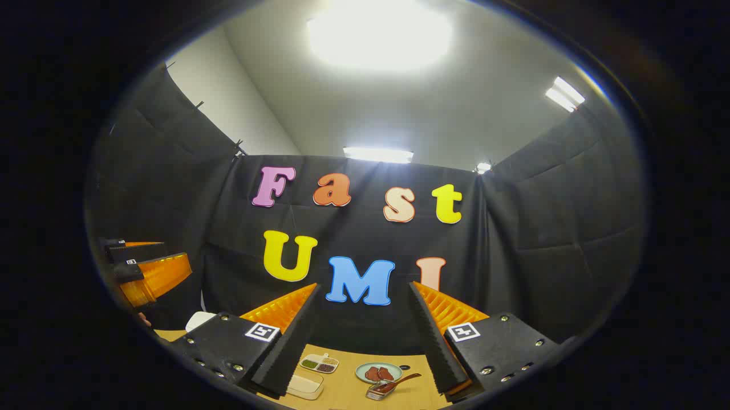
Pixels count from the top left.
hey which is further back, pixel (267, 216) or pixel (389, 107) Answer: pixel (389, 107)
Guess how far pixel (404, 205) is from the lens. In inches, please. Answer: 41.3
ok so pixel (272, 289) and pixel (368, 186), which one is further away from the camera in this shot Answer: pixel (368, 186)
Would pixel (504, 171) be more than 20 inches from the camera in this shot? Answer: Yes.
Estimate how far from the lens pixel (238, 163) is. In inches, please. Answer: 43.7
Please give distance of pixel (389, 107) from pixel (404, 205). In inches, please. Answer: 72.4
